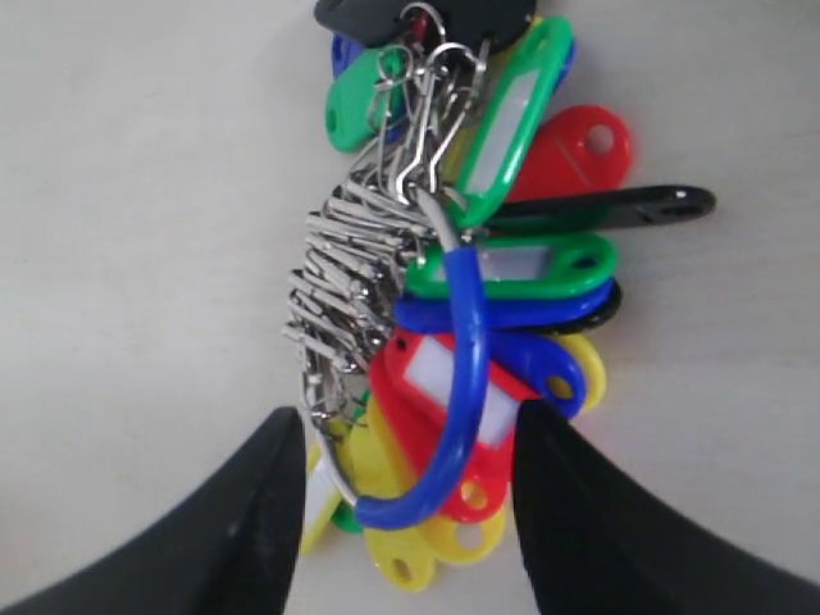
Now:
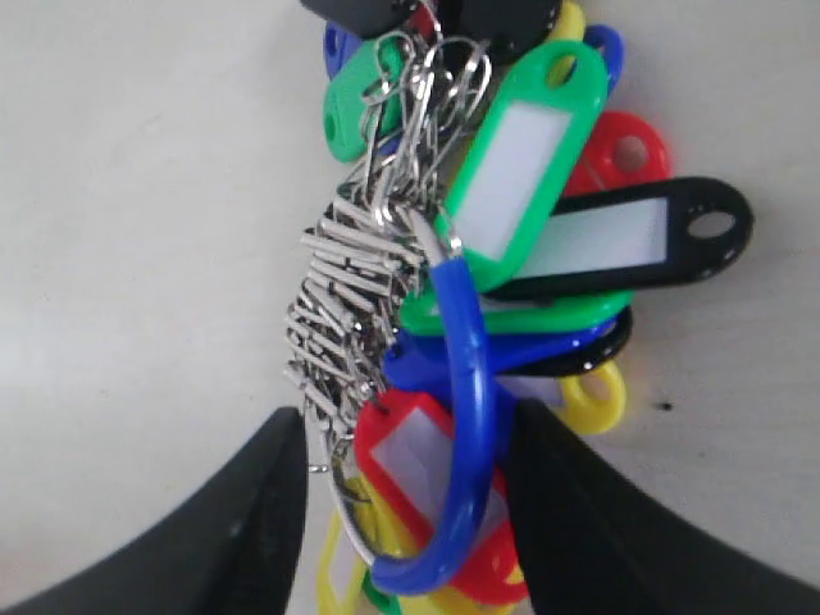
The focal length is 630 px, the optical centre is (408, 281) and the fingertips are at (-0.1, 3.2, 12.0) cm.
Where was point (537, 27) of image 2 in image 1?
[520, 26]
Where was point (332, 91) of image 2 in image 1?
[336, 89]
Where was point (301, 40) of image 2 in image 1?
[309, 46]
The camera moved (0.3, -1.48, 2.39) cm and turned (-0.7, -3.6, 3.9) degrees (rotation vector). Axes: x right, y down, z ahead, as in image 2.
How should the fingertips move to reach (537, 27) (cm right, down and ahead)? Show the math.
Match in image 1: (520, 26)
Lens distortion: small
With the camera's turn undone = (520, 26) rotated by (0.7, 3.6, -3.9) degrees = (544, 5)
Parallax in y = 5 - 27 = -22 px
Pixels from centre = 5 - 281 = -276 px
Depth = (focal length · move down - pixels from centre · move ahead) / parallax = (630 · (-1.48) - (-276) · 2.39) / (-22) = (-932.4 - (-659.64)) / (-22) = -272.76 / (-22) = 12.4 cm
Right of the camera = (x - centre x) · depth / focal length = (537 - 408) · 12.4 / 630 = 2.5 cm
Down from the camera = (y - centre y) · depth / focal length = (27 - 281) · 12.4 / 630 = -5.0 cm
Offset = (right, down, depth) - fingertips = (2.5, -5.0, 12.4) - (-0.1, 3.2, 12.0) = (2.6, -8.2, 0.4) cm
Would the fingertips close on that exact spot? no
